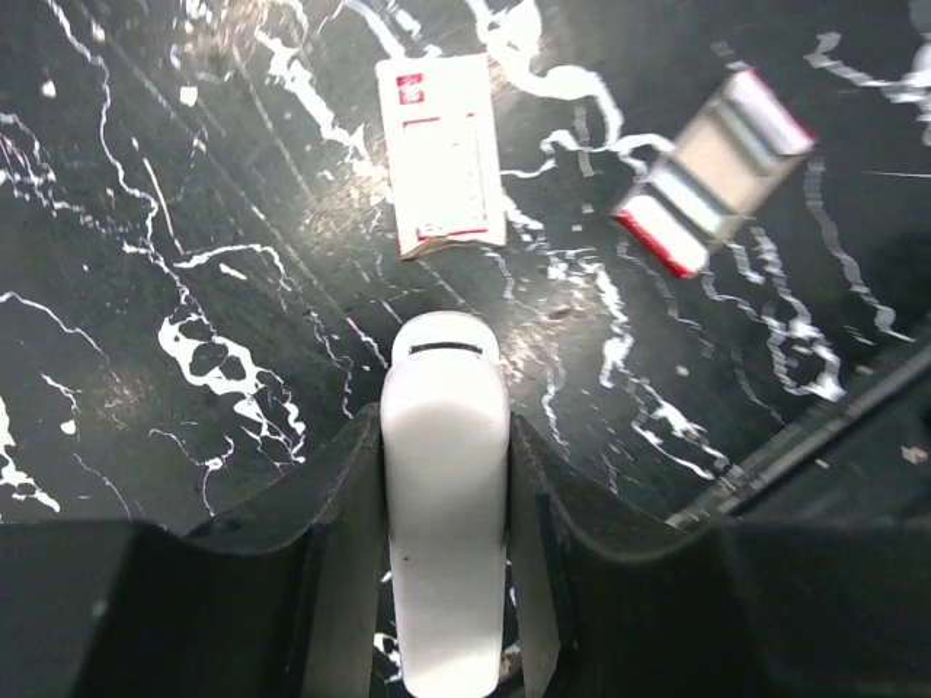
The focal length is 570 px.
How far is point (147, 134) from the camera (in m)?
0.21
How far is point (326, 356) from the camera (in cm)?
22.6
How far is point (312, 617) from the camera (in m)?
0.07
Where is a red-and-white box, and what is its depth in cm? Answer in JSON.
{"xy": [438, 115], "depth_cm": 20.2}
